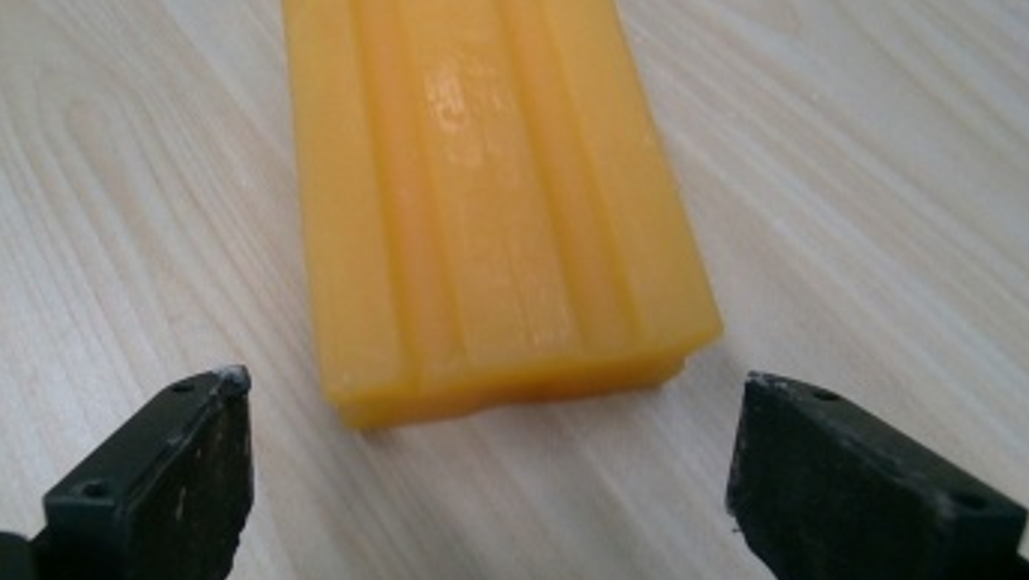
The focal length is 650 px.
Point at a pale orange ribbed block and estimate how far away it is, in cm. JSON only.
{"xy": [510, 285], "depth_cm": 12.0}
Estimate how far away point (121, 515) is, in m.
0.062
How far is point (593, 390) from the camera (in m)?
0.137
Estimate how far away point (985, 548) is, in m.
0.061
